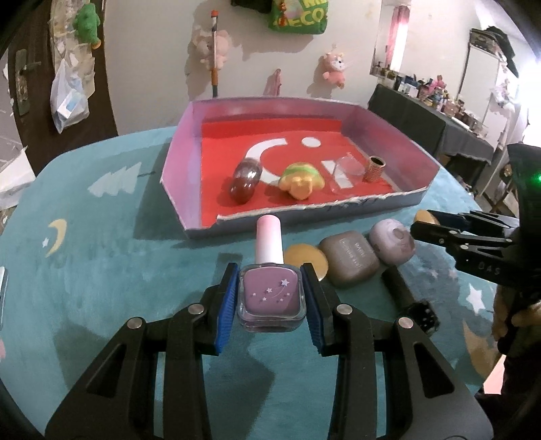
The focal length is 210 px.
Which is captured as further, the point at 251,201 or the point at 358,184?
the point at 358,184

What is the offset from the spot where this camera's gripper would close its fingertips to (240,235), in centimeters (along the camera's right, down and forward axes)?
(-2.6, -1.7, 6.1)

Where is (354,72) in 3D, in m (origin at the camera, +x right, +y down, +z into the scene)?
(0.595, -0.994, 1.105)

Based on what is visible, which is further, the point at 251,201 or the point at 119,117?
the point at 119,117

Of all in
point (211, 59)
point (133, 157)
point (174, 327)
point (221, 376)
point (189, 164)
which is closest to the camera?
point (174, 327)

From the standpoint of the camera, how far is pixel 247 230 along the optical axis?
188mm

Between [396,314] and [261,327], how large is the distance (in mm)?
125

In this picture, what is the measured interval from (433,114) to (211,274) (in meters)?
1.31

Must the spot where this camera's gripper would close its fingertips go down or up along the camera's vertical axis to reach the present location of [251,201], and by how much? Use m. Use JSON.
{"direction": "up", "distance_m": 0.050}

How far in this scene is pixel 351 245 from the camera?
0.17 meters

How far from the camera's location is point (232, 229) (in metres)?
0.18

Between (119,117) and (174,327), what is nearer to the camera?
(174,327)

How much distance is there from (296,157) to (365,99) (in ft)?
4.69

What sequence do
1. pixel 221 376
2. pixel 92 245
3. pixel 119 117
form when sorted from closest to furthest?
pixel 221 376 < pixel 92 245 < pixel 119 117

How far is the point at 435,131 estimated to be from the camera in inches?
31.94

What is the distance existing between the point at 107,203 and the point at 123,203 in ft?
0.10

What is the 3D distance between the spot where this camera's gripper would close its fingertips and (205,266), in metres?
0.06

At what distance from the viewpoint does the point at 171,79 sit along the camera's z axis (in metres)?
0.93

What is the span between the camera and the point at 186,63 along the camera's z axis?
2.916ft

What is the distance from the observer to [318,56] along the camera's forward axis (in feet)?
3.28

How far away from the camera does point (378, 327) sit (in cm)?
6.7

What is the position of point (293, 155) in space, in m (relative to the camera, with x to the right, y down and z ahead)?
(0.037, -0.090, 0.300)

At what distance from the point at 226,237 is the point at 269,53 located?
123.3 centimetres

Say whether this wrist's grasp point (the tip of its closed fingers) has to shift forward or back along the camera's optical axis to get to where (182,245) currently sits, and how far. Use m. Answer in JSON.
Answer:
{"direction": "forward", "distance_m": 0.048}

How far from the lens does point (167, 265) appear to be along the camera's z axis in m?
0.16

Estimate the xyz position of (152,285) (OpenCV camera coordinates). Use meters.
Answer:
(-0.097, 0.057, 0.148)

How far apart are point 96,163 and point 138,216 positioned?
0.20 m
